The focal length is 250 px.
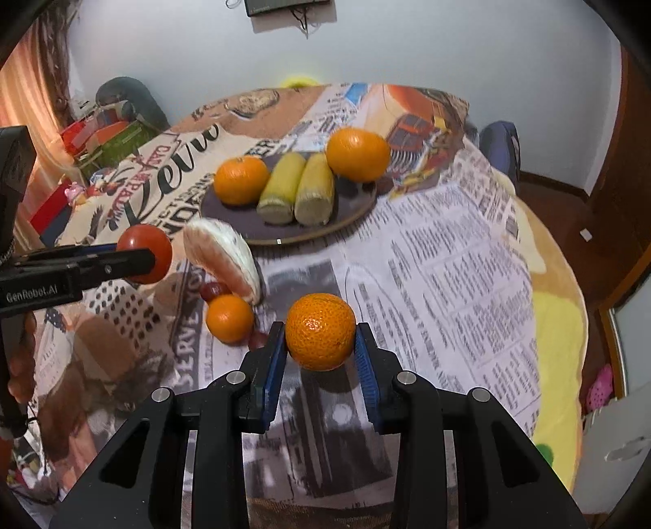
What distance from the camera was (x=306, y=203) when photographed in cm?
21.0

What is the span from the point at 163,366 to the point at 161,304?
64 mm

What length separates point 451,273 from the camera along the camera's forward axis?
0.607 feet

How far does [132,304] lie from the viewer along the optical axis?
0.649 feet

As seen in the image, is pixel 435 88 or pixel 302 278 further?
pixel 435 88

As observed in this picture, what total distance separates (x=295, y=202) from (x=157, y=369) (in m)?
0.180

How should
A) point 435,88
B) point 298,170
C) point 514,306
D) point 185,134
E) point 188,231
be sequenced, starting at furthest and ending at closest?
point 435,88, point 185,134, point 298,170, point 188,231, point 514,306

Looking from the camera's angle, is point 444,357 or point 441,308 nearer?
point 444,357

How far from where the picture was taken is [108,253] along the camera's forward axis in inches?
4.62

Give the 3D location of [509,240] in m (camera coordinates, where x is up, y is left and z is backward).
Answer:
(0.029, -0.191, -0.197)

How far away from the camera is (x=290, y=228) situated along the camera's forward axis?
0.760 feet

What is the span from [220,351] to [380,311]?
0.119 metres

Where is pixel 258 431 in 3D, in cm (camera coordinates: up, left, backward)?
(-5.0, 1.8, -6.4)

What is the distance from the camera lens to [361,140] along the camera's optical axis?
217 mm

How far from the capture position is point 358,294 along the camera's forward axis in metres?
0.186

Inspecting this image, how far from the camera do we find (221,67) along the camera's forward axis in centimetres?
94.7

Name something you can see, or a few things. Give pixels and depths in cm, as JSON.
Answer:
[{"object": "tangerine", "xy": [320, 331], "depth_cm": 10.4}]

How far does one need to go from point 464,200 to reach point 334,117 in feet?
0.939
